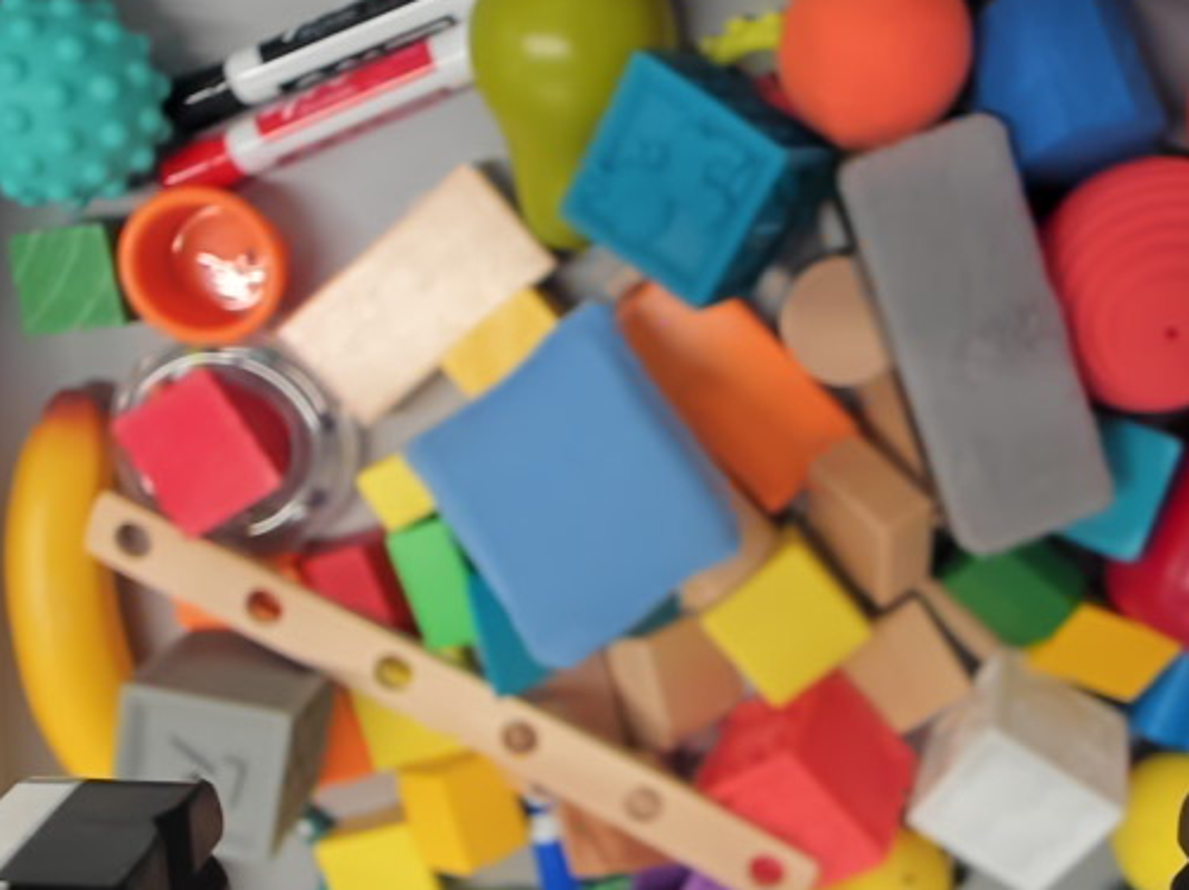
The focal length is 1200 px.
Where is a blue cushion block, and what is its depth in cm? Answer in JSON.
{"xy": [581, 498], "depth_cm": 36.3}
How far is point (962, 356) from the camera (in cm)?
36.5
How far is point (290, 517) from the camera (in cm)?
44.1
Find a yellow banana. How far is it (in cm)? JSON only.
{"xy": [60, 592], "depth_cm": 42.4}
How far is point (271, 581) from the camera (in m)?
0.421
